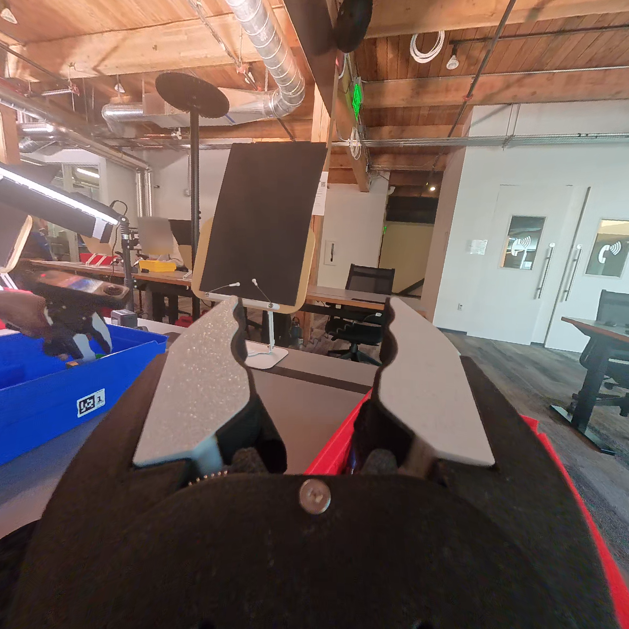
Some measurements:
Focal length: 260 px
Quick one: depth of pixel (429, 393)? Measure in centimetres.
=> ~7.6 cm
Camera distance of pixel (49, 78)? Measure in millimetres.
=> ~3609 mm
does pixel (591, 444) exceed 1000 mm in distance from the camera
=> yes
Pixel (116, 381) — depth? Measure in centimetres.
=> ~43.9 cm
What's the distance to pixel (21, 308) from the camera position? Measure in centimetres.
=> ~38.3 cm
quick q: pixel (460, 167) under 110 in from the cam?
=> no
